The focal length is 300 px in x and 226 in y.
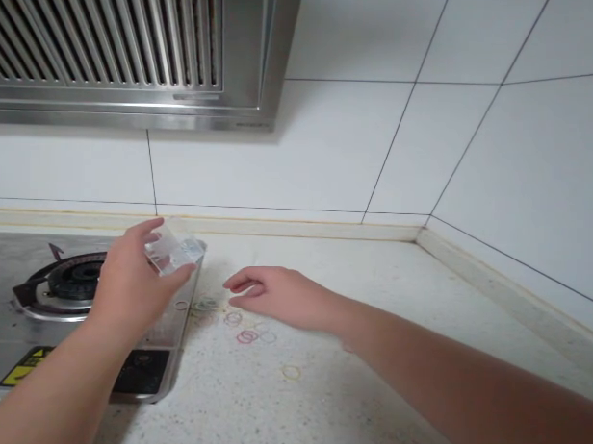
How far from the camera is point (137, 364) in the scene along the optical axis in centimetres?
26.2

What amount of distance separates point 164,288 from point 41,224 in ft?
1.752

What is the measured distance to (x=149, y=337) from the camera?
30.5 centimetres

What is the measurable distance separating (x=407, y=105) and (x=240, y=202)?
1.196ft

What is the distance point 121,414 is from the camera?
0.221 meters

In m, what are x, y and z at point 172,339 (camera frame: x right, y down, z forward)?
(-0.142, 0.182, 0.312)

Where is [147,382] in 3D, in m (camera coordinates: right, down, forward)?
(-0.140, 0.205, 0.245)

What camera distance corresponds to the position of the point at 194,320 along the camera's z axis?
1.170ft

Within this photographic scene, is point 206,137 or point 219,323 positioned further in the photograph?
point 206,137

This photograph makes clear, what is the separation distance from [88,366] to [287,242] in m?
0.503

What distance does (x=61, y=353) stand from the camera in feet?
0.610

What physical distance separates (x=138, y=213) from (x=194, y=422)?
0.533 metres

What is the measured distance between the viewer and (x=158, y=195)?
60.0 cm

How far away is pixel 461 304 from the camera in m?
0.506

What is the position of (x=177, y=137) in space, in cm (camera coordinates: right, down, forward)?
(-22.3, -21.0, 54.9)

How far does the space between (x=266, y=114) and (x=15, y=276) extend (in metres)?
0.539

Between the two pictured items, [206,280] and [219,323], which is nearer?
[219,323]

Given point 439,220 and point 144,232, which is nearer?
point 144,232

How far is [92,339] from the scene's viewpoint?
0.651 feet

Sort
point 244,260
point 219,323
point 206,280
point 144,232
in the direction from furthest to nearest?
point 244,260 → point 206,280 → point 219,323 → point 144,232

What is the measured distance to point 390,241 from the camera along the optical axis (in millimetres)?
732

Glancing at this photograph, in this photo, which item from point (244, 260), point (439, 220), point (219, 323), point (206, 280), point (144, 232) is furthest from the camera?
point (439, 220)

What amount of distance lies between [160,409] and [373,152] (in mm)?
620
